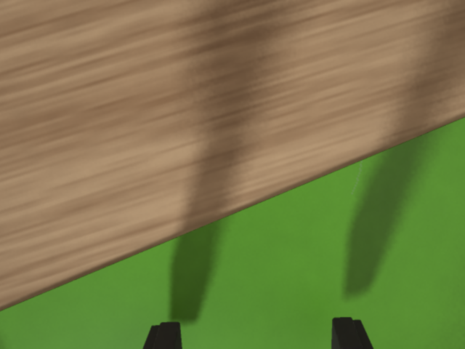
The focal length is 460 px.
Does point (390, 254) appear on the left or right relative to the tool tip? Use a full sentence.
With the gripper as reference, point (390, 254) sits to the right.
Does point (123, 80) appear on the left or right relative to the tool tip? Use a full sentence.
With the gripper as reference, point (123, 80) sits to the left.
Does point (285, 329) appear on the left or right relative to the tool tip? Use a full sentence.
With the gripper as reference, point (285, 329) sits to the right.
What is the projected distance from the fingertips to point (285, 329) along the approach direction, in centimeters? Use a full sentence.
To be level with point (285, 329), the gripper must still advance 1.2 centimeters.
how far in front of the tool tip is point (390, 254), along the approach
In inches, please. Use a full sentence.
The forward offset of point (390, 254) from the gripper's fingertips along the gripper's pointing direction is 0.8 inches.
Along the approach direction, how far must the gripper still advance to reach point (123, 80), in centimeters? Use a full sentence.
To be level with point (123, 80), the gripper must still advance 2.6 centimeters.
